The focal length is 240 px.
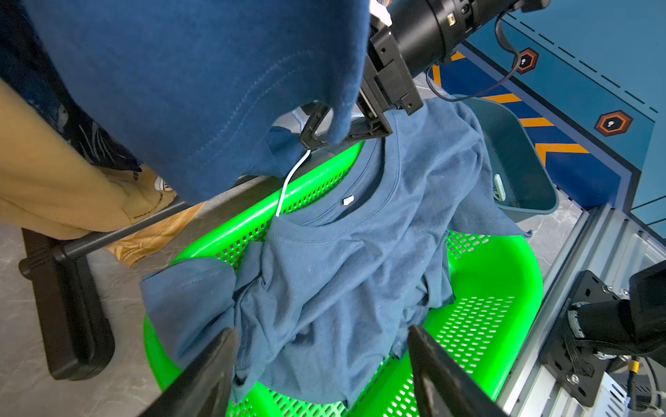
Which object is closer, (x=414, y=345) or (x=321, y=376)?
(x=414, y=345)

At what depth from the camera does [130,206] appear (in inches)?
7.83

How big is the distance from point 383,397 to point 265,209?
23.3 centimetres

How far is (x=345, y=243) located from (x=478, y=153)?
0.21 metres

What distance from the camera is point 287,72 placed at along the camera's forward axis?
0.293ft

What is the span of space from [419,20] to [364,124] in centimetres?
7.8

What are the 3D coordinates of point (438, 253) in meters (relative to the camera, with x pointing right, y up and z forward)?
(0.142, -0.057, 0.325)

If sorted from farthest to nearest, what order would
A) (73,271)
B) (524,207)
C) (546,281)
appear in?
(524,207)
(546,281)
(73,271)

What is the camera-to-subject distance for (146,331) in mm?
183

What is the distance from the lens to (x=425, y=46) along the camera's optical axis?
0.18 meters

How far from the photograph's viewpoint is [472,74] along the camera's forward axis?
0.61 m

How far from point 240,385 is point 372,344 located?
0.420 feet

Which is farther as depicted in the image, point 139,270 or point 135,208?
point 139,270

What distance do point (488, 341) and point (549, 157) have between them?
1.754ft

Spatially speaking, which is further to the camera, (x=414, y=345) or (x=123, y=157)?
(x=123, y=157)

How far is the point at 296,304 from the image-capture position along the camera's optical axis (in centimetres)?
23.8

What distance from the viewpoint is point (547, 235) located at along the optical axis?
0.46 meters

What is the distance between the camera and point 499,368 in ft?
0.74

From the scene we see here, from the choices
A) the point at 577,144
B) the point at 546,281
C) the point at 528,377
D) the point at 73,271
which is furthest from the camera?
the point at 577,144

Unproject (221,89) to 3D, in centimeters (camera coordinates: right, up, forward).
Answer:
(-4.1, 4.1, 8.5)

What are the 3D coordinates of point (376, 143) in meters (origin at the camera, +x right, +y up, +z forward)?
(0.056, 0.080, 0.310)

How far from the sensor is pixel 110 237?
0.26 meters

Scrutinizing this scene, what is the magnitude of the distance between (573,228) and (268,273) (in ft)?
1.93
